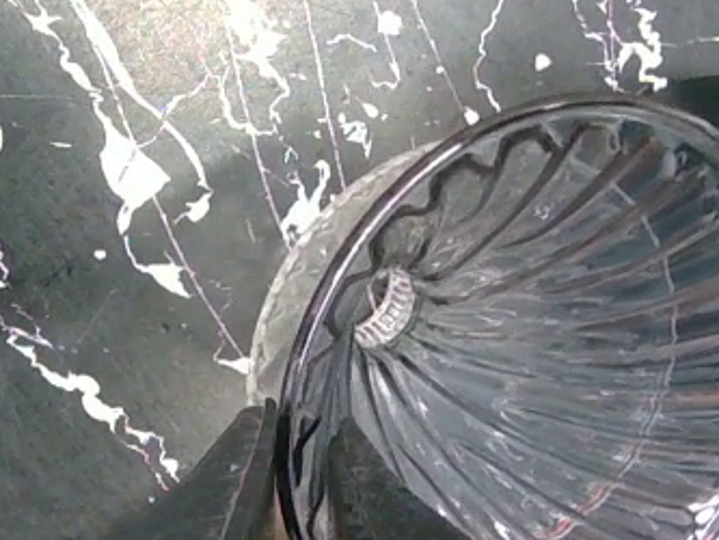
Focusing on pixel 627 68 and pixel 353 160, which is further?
pixel 627 68

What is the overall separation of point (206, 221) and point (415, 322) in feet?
0.215

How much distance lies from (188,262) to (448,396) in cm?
7.8

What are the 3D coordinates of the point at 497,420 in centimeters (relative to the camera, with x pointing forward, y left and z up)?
(20.8, -3.4, -3.7)

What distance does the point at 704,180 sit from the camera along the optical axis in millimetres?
171

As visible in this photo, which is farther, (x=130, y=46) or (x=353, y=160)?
(x=353, y=160)

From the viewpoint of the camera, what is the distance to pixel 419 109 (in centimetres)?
24.3

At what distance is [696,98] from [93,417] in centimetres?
19.5

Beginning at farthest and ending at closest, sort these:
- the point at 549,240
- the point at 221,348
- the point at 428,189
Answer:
the point at 221,348 → the point at 549,240 → the point at 428,189

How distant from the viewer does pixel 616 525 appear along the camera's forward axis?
0.649 ft

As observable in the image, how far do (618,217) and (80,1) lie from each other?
13.6 centimetres

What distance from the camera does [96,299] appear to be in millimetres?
222

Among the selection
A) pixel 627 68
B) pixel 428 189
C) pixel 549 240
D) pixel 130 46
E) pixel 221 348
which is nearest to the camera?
pixel 428 189

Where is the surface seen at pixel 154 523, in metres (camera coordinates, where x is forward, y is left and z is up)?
(0.088, 0.022, -0.027)

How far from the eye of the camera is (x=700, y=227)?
0.589 feet

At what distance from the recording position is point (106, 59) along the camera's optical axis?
0.211m

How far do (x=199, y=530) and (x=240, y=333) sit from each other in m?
0.152

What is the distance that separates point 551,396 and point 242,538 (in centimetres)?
13.3

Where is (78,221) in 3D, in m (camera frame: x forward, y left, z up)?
(0.216, 0.072, 0.012)

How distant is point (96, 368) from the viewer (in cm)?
22.5

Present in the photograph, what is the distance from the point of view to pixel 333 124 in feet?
0.770

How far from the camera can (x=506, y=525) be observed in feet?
0.663
